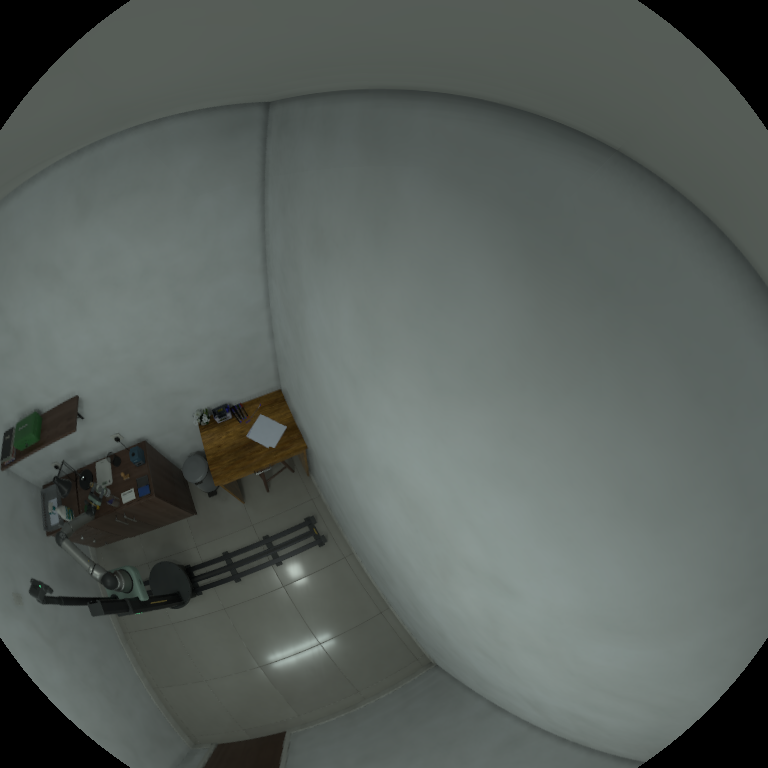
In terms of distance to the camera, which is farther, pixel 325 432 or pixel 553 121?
pixel 325 432

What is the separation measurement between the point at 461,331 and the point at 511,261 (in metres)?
0.113

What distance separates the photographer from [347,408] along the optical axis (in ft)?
2.631

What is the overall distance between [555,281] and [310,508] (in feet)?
8.191

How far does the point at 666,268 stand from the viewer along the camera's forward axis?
112 millimetres

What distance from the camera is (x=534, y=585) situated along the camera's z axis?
331 millimetres

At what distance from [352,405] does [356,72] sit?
715 millimetres

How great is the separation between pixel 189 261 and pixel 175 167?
0.436 meters

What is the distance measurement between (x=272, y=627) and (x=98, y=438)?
6.485 ft

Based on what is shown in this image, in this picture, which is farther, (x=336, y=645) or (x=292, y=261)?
(x=336, y=645)

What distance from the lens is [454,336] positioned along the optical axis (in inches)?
13.44

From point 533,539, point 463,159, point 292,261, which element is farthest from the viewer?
point 292,261

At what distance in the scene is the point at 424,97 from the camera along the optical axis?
0.673 feet

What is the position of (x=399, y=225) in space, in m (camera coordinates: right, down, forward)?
(0.022, -0.224, 0.347)

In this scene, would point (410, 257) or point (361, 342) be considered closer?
point (410, 257)

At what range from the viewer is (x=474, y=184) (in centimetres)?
22.6

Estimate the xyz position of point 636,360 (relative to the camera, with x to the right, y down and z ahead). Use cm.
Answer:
(20.5, -1.9, 15.8)

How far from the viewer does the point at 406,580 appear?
3.274ft

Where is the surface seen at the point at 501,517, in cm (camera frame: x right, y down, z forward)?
(18.1, 20.6, 36.7)

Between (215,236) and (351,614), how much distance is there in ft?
8.932

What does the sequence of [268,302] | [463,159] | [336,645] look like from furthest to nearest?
[336,645]
[268,302]
[463,159]

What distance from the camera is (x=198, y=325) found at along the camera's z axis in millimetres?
1201

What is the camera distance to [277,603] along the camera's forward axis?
1669 mm
